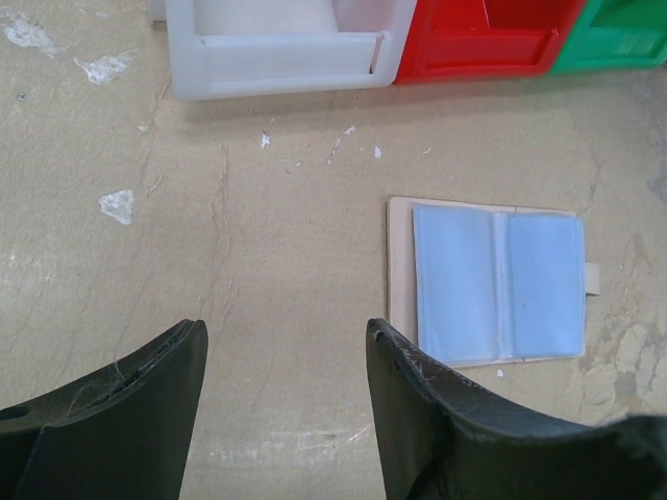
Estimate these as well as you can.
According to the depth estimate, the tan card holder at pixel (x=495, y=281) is 11.5 inches from the camera.
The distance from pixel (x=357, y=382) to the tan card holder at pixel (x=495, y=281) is 4.4 inches.
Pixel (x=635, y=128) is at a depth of 15.0 inches.
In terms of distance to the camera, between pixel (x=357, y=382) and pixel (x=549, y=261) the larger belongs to pixel (x=549, y=261).
